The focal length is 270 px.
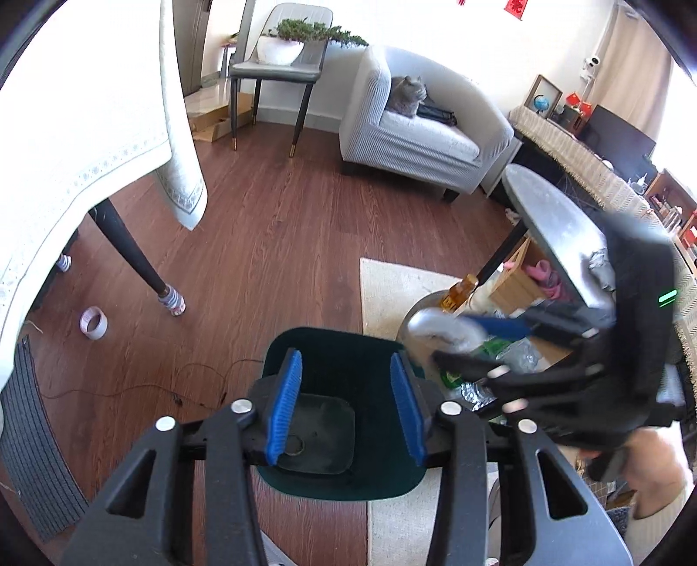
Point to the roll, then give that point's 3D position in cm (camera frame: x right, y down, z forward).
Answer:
(440,329), at (6.6, 2.9, 17.8)

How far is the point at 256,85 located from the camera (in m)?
1.123

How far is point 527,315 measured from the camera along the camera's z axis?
0.164m

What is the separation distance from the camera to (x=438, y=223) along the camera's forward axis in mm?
1138

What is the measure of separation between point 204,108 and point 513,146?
2.124 metres

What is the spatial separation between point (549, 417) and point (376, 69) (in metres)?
1.047

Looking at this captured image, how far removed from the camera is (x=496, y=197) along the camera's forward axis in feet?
5.009

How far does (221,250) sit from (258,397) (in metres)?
0.757

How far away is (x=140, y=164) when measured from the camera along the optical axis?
0.218m

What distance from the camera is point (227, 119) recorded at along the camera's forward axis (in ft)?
3.750

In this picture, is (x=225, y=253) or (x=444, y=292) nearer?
(x=444, y=292)

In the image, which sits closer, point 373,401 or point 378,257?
point 373,401

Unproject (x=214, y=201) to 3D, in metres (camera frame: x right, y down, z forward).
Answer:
(-0.483, -0.318, 0.862)

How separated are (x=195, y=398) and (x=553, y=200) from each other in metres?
0.793

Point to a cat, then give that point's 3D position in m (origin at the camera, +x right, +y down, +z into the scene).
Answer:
(407, 96), at (0.235, -0.732, 0.809)

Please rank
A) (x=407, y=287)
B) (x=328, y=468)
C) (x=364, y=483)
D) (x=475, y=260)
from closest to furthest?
(x=364, y=483)
(x=328, y=468)
(x=407, y=287)
(x=475, y=260)

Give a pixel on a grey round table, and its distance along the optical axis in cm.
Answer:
(558,227), 24.9 cm

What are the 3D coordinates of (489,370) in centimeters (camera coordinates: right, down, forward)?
(8.3, 4.8, 13.4)

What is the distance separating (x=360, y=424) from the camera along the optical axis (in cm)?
53.2

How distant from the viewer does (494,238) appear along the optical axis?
122.3 centimetres
